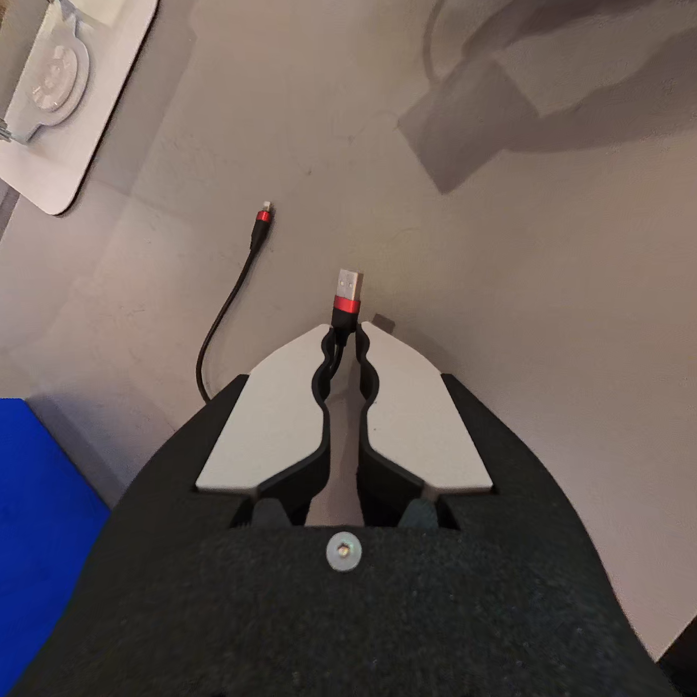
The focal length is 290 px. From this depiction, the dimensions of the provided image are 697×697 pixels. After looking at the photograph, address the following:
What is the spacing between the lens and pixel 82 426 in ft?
0.805

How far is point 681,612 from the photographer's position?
116 mm

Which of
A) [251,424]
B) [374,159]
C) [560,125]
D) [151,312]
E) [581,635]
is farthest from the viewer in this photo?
[151,312]

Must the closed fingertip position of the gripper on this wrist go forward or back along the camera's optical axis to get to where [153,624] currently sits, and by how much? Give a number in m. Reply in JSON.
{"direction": "back", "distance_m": 0.102}

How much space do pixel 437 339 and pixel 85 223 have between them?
32.3 cm

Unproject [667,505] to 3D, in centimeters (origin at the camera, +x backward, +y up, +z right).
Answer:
(-12.0, -6.5, 13.1)

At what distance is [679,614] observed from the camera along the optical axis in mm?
116

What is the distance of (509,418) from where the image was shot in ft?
0.465

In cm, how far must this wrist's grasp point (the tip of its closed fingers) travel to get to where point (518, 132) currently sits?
13.4

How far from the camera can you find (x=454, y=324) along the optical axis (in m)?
0.153

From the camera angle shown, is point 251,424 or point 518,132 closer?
point 251,424

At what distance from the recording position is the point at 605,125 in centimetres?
13.7

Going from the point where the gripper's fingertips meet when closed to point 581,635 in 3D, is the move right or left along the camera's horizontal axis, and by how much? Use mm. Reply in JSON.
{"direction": "right", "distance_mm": 34}

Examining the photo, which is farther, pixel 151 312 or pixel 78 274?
pixel 78 274

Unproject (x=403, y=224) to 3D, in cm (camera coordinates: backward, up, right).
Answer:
(-16.6, 7.0, 3.1)

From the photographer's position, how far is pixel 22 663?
0.136m

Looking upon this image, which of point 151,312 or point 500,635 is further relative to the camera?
point 151,312

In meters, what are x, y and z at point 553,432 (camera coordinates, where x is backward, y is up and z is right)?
(-0.135, -0.039, 0.095)

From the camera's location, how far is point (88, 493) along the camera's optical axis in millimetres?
229

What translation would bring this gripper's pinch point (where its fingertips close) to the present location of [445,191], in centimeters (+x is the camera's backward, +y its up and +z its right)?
(-1.7, 7.6, 5.4)

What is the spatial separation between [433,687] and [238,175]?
0.256m

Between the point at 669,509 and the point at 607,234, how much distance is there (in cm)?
11.9

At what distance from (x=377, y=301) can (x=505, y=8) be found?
16.9 cm

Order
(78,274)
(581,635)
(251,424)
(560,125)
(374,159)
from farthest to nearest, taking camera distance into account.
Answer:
1. (78,274)
2. (374,159)
3. (560,125)
4. (251,424)
5. (581,635)

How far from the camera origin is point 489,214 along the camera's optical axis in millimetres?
151

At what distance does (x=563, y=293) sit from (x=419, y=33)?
0.172 metres

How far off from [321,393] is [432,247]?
107mm
